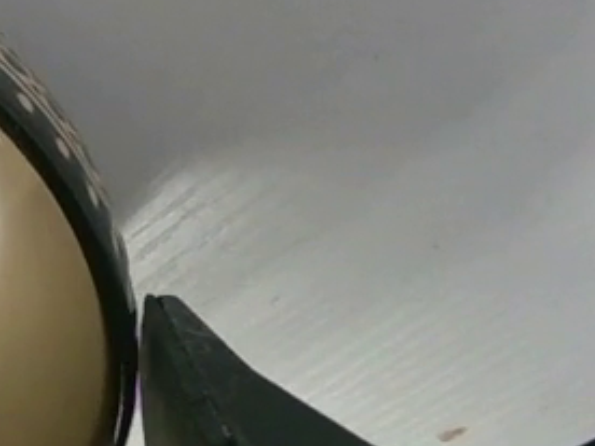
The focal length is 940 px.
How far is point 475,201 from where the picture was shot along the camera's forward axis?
0.611 ft

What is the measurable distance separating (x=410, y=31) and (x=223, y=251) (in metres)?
0.054

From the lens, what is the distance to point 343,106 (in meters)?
0.174

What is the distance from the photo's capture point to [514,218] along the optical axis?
18.8 cm

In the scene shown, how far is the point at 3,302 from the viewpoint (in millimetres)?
166

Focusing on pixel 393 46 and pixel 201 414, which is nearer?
pixel 201 414

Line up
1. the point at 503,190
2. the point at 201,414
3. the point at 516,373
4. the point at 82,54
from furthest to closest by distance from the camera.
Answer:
the point at 516,373
the point at 503,190
the point at 82,54
the point at 201,414

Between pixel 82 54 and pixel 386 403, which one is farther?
pixel 386 403

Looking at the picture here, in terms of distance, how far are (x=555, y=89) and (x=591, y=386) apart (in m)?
0.066

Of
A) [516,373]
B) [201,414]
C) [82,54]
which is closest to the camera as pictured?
[201,414]

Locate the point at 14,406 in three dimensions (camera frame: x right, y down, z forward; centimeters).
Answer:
(-4.8, 3.2, 15.5)

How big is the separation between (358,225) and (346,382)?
37 millimetres

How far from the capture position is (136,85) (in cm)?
16.8

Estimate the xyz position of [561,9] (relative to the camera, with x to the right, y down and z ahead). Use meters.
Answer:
(0.043, -0.036, 0.171)

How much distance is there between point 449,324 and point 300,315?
2.9 cm

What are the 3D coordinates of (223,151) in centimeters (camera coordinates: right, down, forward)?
(-1.4, -1.3, 17.6)

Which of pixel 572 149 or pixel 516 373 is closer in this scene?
pixel 572 149

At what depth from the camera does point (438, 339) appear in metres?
0.200

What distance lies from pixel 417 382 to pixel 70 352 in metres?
0.081

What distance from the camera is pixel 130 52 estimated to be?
0.165m

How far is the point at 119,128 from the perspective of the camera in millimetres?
172

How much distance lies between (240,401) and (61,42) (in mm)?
91

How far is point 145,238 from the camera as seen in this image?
0.183 m
